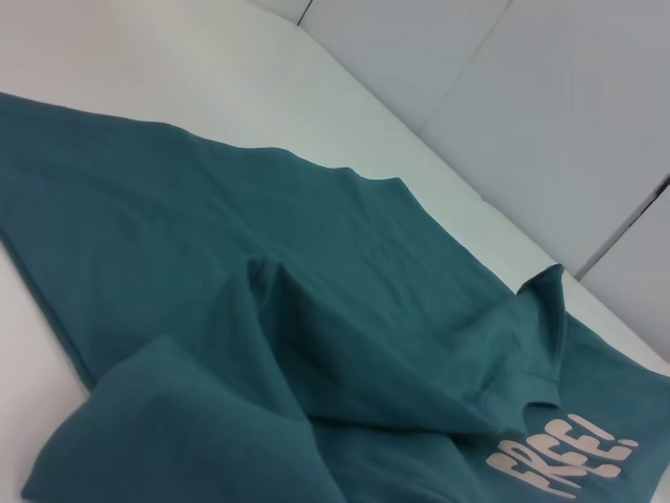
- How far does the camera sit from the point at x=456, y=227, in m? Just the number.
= 0.804
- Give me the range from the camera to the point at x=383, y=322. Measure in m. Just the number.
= 0.453
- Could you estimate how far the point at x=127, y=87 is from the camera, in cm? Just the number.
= 54.1
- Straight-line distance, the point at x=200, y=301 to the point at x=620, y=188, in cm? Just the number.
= 77.6
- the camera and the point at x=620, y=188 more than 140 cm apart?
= no
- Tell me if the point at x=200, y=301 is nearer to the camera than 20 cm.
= no
